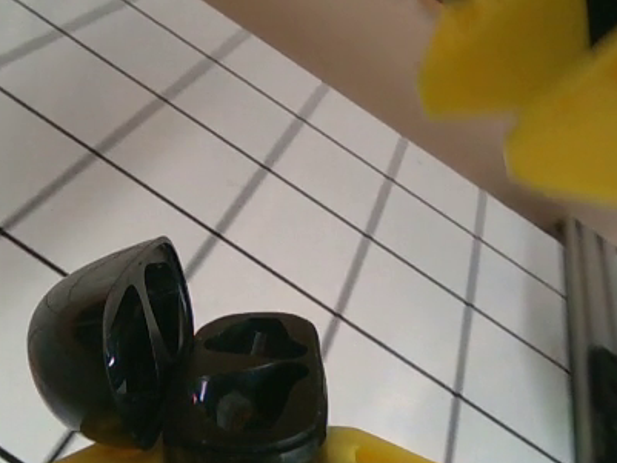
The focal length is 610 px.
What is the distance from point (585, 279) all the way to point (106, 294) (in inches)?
25.41

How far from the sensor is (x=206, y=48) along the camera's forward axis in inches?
22.51

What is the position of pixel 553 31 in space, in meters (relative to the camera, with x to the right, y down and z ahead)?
(0.072, -0.060, 0.189)

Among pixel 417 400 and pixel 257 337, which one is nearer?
pixel 257 337

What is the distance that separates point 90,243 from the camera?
354 mm

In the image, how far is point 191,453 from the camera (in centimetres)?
6.7

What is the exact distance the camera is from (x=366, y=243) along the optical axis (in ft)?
1.627

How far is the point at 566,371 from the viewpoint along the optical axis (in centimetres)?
52.0

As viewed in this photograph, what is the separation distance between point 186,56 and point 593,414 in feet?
1.474

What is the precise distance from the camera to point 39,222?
0.344 meters

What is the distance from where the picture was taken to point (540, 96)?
19.8 cm

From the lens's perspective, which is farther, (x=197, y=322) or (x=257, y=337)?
(x=197, y=322)

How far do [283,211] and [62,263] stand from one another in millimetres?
184

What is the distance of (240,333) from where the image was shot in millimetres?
97

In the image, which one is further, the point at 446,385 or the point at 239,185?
the point at 239,185

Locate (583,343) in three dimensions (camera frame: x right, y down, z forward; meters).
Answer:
(0.239, 0.098, 0.556)

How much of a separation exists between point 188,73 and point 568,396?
0.411 m
